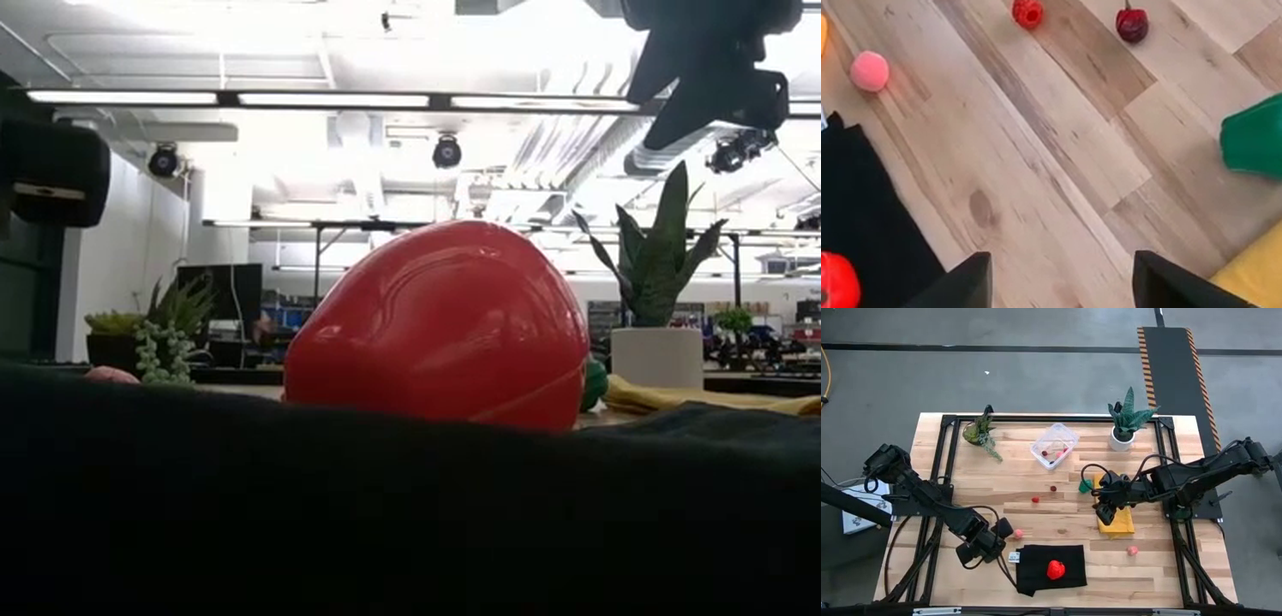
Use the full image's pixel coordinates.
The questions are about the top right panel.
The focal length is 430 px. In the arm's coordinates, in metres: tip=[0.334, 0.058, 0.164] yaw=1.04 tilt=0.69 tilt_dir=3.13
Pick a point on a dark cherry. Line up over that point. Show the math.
Dark cherry: at (1132, 23)
Where the gripper would land: (1151, 286)
Gap right in the picture ≈ 0.000 m
Gap up in the picture ≈ 0.174 m
Picture right, in the arm's axes = (cos(yaw), sin(yaw)) = (cos(1.04), sin(1.04)) = (0.506, 0.862)
Picture up, in the arm's axes = (-sin(yaw), cos(yaw)) = (-0.862, 0.506)
Move = gap right · picture right + gap up · picture up = 0.000 · (0.506, 0.862) + 0.174 · (-0.862, 0.506) = (-0.150, 0.088) m
New position = tip + move = (0.334, 0.058) + (-0.150, 0.088) = (0.184, 0.146) m
Length of the move = √((-0.150)² + 0.088²) = 0.174 m
Lined up already (within 0.02 m)? 0.174 ≥ 0.02, so no
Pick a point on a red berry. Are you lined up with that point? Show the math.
Red berry: at (1027, 11)
Where the gripper would land: (1151, 286)
Gap right in the picture ≈ -0.074 m
Gap up in the picture ≈ 0.199 m
Picture right, in the arm's axes = (cos(yaw), sin(yaw)) = (cos(1.04), sin(1.04)) = (0.506, 0.862)
Picture up, in the arm's axes = (-sin(yaw), cos(yaw)) = (-0.862, 0.506)
Move = gap right · picture right + gap up · picture up = -0.074 · (0.506, 0.862) + 0.199 · (-0.862, 0.506) = (-0.209, 0.037) m
New position = tip + move = (0.334, 0.058) + (-0.209, 0.037) = (0.125, 0.095) m
Length of the move = √((-0.209)² + 0.037²) = 0.212 m
Lined up (within 0.02 m)? 0.212 ≥ 0.02, so no
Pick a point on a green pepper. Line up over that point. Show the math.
Green pepper: at (1281, 132)
Where the gripper would land: (1151, 286)
Gap right in the picture ≈ 0.075 m
Gap up in the picture ≈ 0.076 m
Picture right, in the arm's axes = (cos(yaw), sin(yaw)) = (cos(1.04), sin(1.04)) = (0.506, 0.862)
Picture up, in the arm's axes = (-sin(yaw), cos(yaw)) = (-0.862, 0.506)
Move = gap right · picture right + gap up · picture up = 0.075 · (0.506, 0.862) + 0.076 · (-0.862, 0.506) = (-0.028, 0.103) m
New position = tip + move = (0.334, 0.058) + (-0.028, 0.103) = (0.306, 0.161) m
Length of the move = √((-0.028)² + 0.103²) = 0.107 m
Lined up already (within 0.02 m)? 0.107 ≥ 0.02, so no
